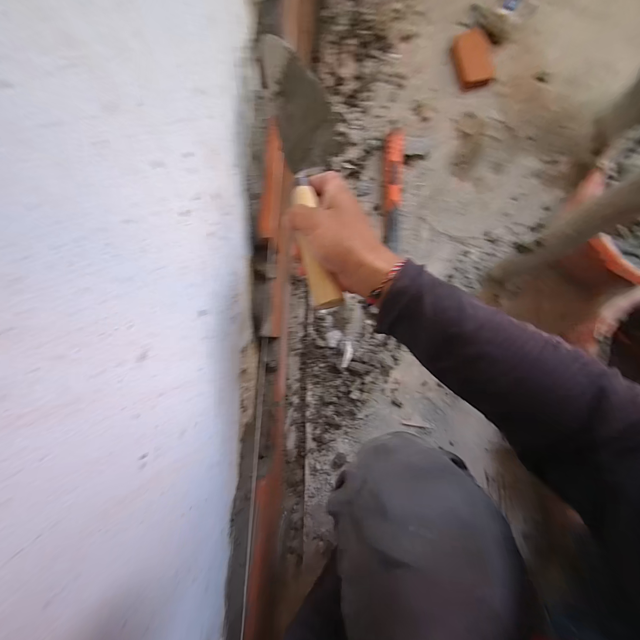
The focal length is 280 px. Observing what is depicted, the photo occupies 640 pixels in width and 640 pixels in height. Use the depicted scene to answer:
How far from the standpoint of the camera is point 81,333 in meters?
0.146

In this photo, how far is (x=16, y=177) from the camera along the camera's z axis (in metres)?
0.114

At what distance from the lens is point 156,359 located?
0.665 feet

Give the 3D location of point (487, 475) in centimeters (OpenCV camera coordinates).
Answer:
(30.4, 28.2, 50.3)

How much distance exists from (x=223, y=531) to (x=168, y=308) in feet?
1.007

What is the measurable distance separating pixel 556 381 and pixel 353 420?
14.46 inches

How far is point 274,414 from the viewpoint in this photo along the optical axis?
47.6 centimetres

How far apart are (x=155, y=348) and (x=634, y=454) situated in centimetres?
32.4

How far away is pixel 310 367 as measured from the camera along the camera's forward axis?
54.1cm

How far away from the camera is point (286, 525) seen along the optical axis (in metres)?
0.523

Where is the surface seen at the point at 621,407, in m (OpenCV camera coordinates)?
(0.209, 0.061, 0.192)

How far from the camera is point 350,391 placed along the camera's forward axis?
20.47 inches

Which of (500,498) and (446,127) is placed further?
(446,127)

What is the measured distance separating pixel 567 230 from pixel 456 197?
0.881 ft

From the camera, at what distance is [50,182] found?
5.03 inches

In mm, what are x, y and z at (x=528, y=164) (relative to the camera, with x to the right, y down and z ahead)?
(415, -310, 550)

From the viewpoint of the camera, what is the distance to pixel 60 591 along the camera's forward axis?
0.458 ft

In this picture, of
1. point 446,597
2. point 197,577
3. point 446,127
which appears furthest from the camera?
point 446,127

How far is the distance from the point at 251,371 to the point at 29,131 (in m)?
0.350

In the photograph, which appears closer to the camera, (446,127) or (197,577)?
(197,577)

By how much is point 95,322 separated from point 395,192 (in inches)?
21.10

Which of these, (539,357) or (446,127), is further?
(446,127)

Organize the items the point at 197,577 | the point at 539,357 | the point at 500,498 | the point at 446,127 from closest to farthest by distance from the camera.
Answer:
1. the point at 539,357
2. the point at 197,577
3. the point at 500,498
4. the point at 446,127
